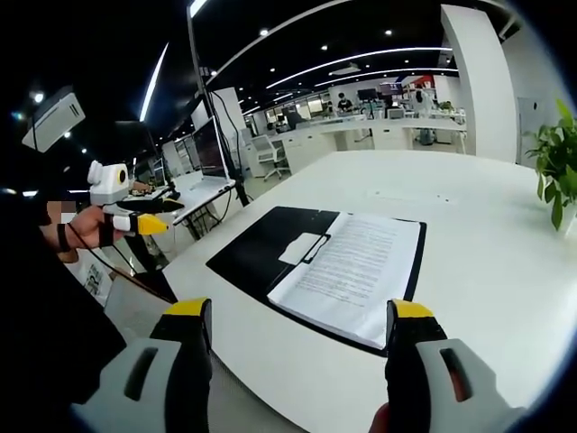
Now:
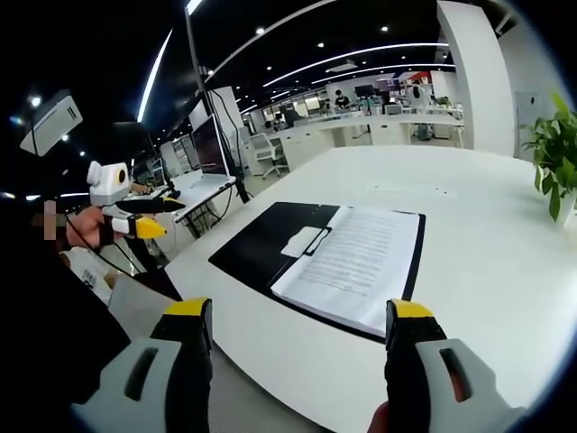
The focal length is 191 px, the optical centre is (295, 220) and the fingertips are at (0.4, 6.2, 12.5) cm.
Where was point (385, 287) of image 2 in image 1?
[383, 297]
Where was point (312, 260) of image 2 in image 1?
[310, 268]
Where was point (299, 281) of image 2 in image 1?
[296, 290]
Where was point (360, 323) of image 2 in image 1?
[356, 335]
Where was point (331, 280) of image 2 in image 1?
[328, 289]
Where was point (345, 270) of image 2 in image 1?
[343, 279]
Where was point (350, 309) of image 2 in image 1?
[346, 320]
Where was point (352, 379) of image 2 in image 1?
[347, 390]
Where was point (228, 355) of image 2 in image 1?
[223, 360]
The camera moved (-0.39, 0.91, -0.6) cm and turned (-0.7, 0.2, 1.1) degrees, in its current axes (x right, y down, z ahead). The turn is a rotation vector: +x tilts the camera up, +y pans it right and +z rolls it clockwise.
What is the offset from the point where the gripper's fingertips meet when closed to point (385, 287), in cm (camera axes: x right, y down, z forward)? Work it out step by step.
In image 1: (383, 297)
Lens distortion: too large to triangulate
Depth by eye ≈ 25.9 cm
Right of the camera ≈ 13.9 cm
Down from the camera ≈ 10.4 cm
Offset = (right, down, depth) − fingertips = (13.9, 10.4, 25.9) − (0.4, 6.2, 12.5) = (13.5, 4.2, 13.4) cm
Between the fingers? no
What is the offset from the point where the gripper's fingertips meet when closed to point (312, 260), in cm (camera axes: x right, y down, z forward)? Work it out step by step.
In image 1: (310, 268)
Lens distortion: small
Corrected for the turn = (310, 268) rotated by (0.7, -0.2, -1.1) degrees = (310, 265)
Parallax in y = 265 − 260 = 5 px, too small to triangulate
Depth by eye ≈ 36.9 cm
Right of the camera = (x − centre x) × depth / focal length = (312 − 295) × 36.9 / 191 = 3.3 cm
Down from the camera = (y − centre y) × depth / focal length = (260 − 220) × 36.9 / 191 = 7.7 cm
Offset = (right, down, depth) − fingertips = (3.3, 7.7, 36.9) − (0.4, 6.2, 12.5) = (2.9, 1.5, 24.4) cm
Between the fingers? no
